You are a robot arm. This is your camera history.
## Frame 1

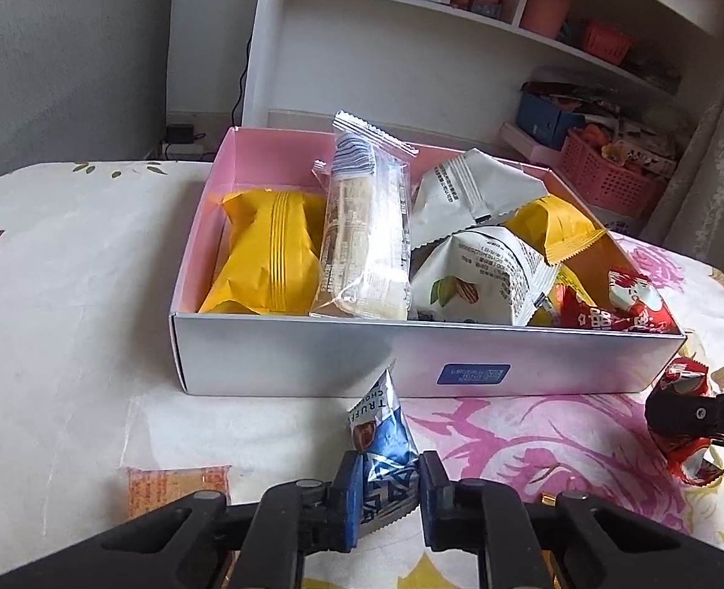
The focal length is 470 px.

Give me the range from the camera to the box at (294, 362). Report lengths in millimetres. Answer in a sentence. I'd say 180 millimeters.
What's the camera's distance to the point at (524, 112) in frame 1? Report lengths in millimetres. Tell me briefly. 1109 millimeters or so.
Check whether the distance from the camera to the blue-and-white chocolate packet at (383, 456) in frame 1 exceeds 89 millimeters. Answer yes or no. yes
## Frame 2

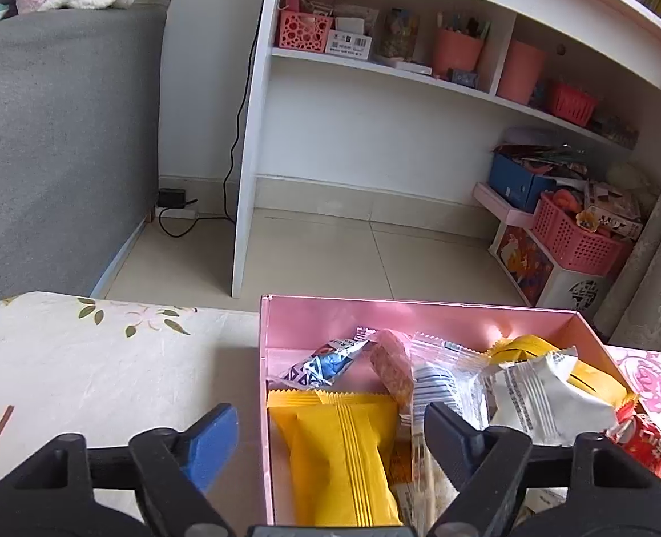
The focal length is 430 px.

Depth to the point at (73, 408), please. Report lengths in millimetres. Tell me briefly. Close to 204 millimeters.
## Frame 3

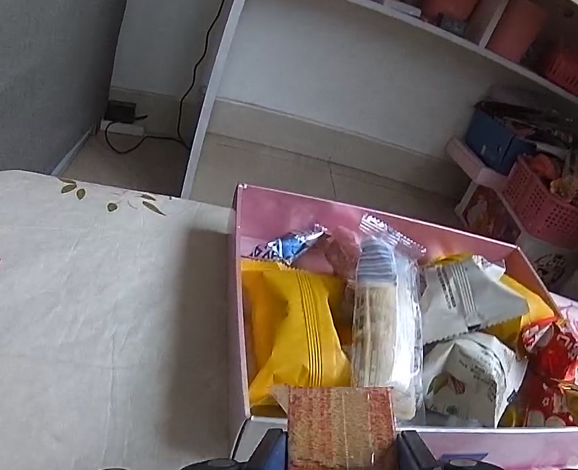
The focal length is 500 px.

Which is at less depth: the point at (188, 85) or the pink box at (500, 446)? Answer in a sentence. It looks like the pink box at (500, 446) is nearer.
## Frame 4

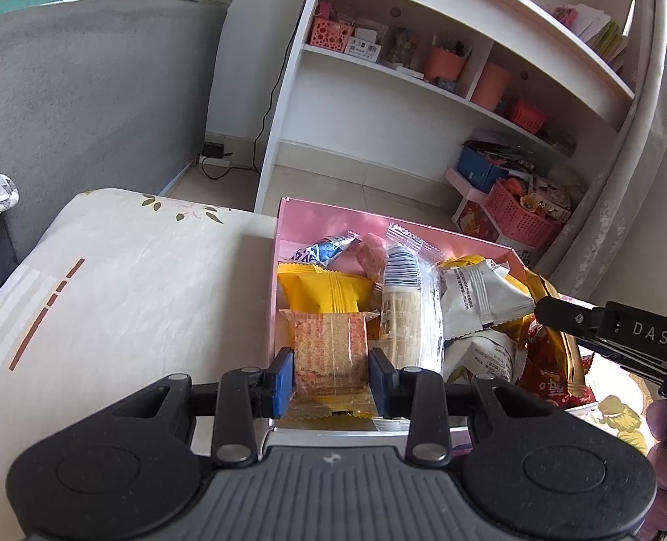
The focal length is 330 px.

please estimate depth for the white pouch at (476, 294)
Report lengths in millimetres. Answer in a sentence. The camera is 204 millimeters from the white pouch at (476, 294).
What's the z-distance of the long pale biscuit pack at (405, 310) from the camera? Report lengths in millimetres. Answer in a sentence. That's 185 millimeters.
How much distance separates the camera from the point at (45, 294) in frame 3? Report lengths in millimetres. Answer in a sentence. It's about 275 millimeters away.
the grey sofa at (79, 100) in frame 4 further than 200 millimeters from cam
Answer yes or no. yes
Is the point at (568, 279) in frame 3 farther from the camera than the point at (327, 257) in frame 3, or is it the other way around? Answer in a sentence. It would be the point at (568, 279) in frame 3.
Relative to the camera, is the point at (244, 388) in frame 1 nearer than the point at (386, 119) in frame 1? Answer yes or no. yes
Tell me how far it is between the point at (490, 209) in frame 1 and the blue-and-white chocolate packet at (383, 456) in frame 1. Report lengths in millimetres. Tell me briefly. Roughly 141 millimeters in a straight line.
